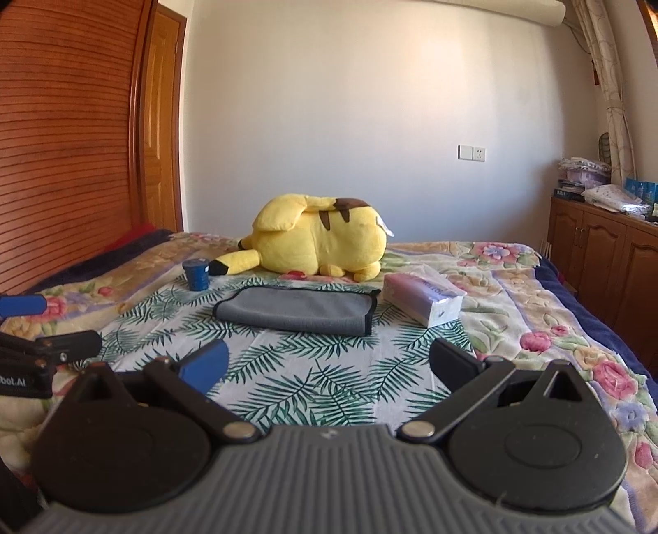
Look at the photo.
What's the camera depth reading for pixel column 165, row 303 (mm)?
approx. 598 mm
I'm wondering how far pixel column 235, row 165 is from pixel column 165, row 303. Report lengths in mm.
approx. 1498 mm
I want to know how far pixel column 297, row 364 is from the camera. Report lengths in mm.
approx. 429 mm
Depth check: is pixel column 236, row 170 in front of pixel column 487, row 105 from the camera's point of view? Reply YES or NO.
NO
What distance is pixel column 235, row 165 from the camera at (mm)?
approx. 1862 mm
What depth would a depth sensor at the camera report for pixel column 228, row 424 (mm)?
approx. 57 mm
Camera-to-pixel column 90, row 406 range (mm)?
approx. 52 mm
how far between pixel column 90, row 406 and pixel column 487, row 105
Report lengths in mm.
approx. 2007 mm
